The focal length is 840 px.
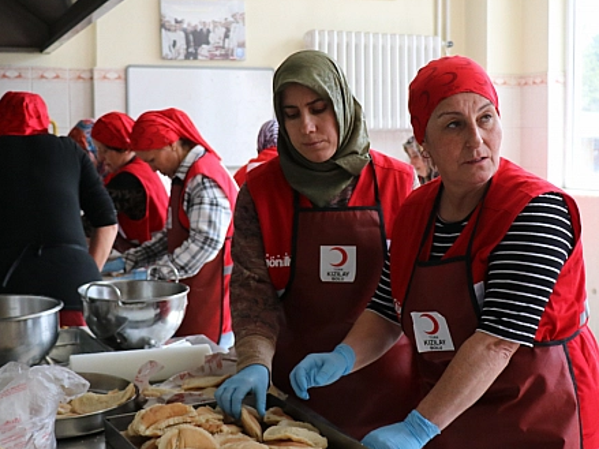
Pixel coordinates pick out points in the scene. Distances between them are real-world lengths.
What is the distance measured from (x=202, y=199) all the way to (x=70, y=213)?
20.6 inches

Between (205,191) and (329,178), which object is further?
(205,191)

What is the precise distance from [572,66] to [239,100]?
250cm

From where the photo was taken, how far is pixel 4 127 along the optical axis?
3.19m

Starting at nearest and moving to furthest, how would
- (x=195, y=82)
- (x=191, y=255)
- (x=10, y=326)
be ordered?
(x=10, y=326) → (x=191, y=255) → (x=195, y=82)

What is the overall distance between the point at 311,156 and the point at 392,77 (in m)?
4.35

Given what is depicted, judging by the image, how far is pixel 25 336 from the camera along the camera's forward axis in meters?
2.02

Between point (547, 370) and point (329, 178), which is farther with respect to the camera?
point (329, 178)

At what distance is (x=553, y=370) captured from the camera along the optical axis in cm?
172

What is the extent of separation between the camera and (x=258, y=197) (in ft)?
7.17

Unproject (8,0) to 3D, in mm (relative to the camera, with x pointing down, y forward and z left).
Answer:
(-1122, 4236, 1457)

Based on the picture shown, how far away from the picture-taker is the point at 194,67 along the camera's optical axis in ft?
19.1

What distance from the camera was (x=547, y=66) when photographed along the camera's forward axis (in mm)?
6221

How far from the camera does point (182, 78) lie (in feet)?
19.0

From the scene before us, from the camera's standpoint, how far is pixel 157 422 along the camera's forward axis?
5.33 feet

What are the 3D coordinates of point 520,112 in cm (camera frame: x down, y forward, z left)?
(-87, 653, -173)

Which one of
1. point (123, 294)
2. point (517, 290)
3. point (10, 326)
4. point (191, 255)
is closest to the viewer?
point (517, 290)

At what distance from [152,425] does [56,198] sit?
1.57 meters

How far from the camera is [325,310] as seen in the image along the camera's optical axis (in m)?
2.14

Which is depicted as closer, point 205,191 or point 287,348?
point 287,348

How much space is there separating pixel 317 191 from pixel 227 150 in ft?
12.8

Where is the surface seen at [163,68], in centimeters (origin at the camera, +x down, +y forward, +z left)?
(-106, 574, 93)

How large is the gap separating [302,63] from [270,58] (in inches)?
158
